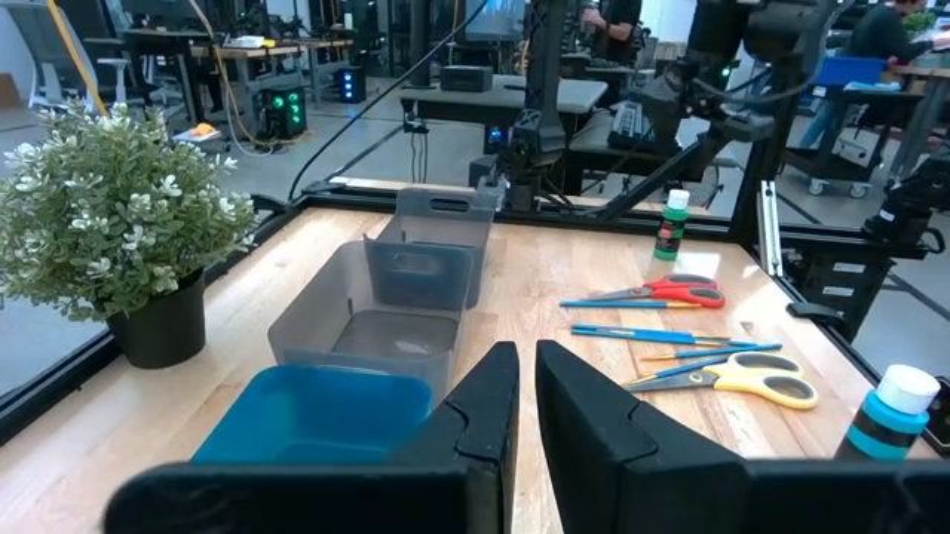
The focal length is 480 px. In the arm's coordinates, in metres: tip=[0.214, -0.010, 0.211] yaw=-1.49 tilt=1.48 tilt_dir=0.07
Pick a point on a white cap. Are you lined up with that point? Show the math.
White cap: pixel (909, 387)
Going straight down, the gripper lands: below the image
Gap right in the image ≈ 0.280 m
Gap up in the image ≈ 0.158 m
Image right, in the arm's axes = (cos(yaw), sin(yaw)) = (cos(-1.49), sin(-1.49)) = (0.081, -0.997)
Image up, in the arm's axes = (-sin(yaw), cos(yaw)) = (0.997, 0.081)
Move = gap right * image right + gap up * image up = 0.280 * (0.081, -0.997) + 0.158 * (0.997, 0.081) = (0.180, -0.266) m
Target = tip + move = (0.214, -0.010) + (0.180, -0.266) = (0.394, -0.276) m
Length of the move = sqrt(0.180^2 + (-0.266)^2) = 0.321 m
Lined up (within 0.02 m)? 0.321 >= 0.02, so no
